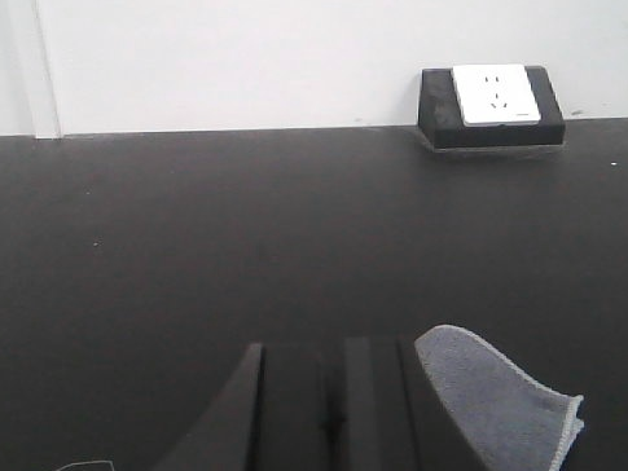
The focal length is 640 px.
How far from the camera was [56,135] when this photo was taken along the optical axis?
76.3cm

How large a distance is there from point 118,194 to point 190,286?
0.193 meters

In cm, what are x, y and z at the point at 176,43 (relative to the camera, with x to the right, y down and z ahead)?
(-15.7, -22.0, 73.4)

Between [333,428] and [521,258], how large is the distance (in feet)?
1.443

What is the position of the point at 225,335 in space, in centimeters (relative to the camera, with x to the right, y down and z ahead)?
(-5.7, 6.5, 41.5)

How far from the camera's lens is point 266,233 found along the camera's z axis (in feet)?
1.782

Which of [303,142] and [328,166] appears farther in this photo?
[303,142]

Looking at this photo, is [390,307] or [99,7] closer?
[390,307]

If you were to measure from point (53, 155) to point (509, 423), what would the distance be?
1.884 feet

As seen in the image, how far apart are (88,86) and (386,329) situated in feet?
1.671

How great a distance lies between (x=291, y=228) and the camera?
55.0 centimetres

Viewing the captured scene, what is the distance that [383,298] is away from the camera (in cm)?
45.0

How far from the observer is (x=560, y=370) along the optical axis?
380mm

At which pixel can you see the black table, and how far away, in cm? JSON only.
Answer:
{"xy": [161, 269], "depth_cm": 49.1}

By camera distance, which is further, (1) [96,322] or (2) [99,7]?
(2) [99,7]

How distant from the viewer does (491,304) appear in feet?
1.450

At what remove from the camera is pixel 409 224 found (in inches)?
21.83

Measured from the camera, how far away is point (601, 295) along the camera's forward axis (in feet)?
1.478

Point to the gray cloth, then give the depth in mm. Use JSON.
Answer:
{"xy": [505, 414], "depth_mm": 333}
